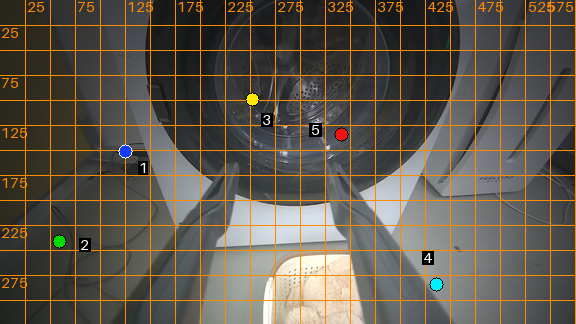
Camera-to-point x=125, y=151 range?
1009 mm
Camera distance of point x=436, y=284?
575 mm
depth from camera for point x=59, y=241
675 mm
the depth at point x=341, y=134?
478 mm
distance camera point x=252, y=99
441 mm
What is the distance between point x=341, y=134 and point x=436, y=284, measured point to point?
497 mm
